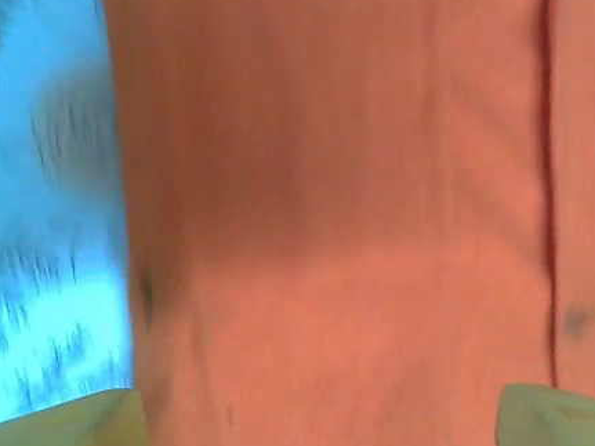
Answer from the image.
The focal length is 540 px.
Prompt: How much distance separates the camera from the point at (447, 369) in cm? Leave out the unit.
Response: 18.5

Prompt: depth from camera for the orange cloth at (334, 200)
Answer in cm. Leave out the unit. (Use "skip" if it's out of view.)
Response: 17.3

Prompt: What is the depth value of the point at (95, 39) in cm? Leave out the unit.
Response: 15.4

